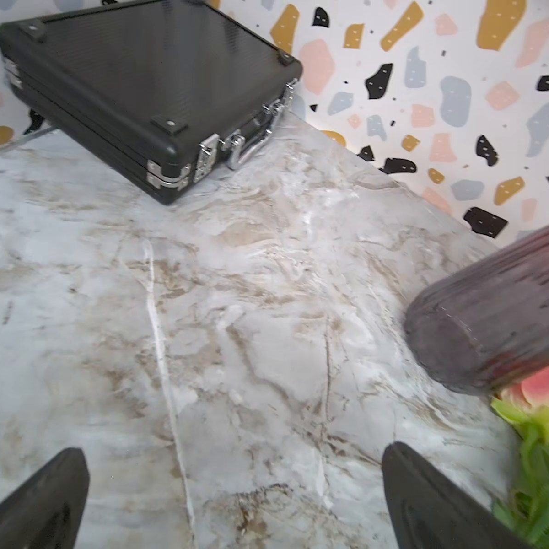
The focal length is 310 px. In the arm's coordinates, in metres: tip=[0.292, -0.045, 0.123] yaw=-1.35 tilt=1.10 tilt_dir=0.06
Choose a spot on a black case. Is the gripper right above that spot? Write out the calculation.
Black case: at (167, 88)
Going straight down, the gripper lands at: (174, 485)
Error right in the image ~ -0.050 m
Error up in the image ~ 0.302 m
Image right, in the arm's axes = (cos(yaw), sin(yaw)) = (cos(-1.35), sin(-1.35)) = (0.219, -0.976)
Image up, in the arm's axes = (-sin(yaw), cos(yaw)) = (0.976, 0.219)
Move = error right * image right + error up * image up = -0.050 * (0.219, -0.976) + 0.302 * (0.976, 0.219) = (0.284, 0.115) m
New position = tip + move = (0.292, -0.045) + (0.284, 0.115) = (0.576, 0.070) m
Length of the move = sqrt(0.284**2 + 0.115**2) = 0.306 m
Lined up (within 0.02 m)? 0.306 >= 0.02, so no
